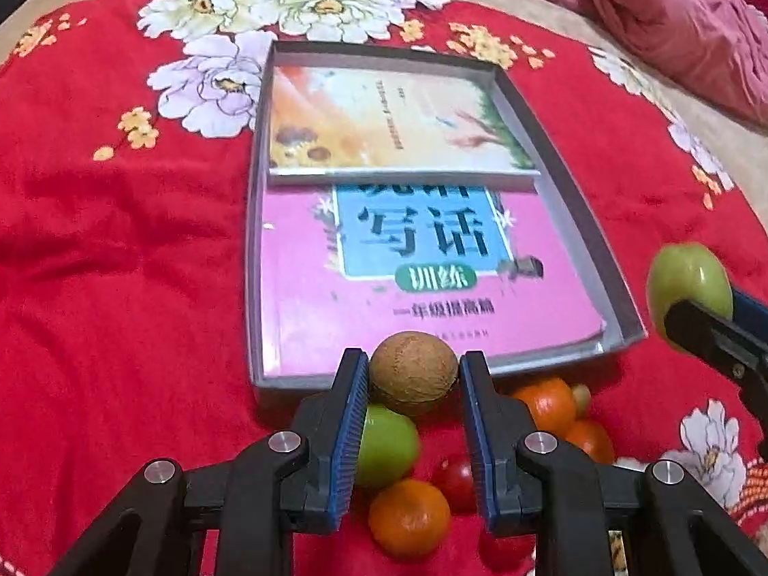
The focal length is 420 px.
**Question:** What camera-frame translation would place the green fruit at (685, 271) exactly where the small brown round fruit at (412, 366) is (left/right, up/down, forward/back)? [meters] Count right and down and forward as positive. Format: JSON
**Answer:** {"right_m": -0.109, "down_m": 0.024, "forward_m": -0.033}

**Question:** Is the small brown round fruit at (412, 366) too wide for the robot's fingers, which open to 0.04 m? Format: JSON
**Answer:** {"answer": false}

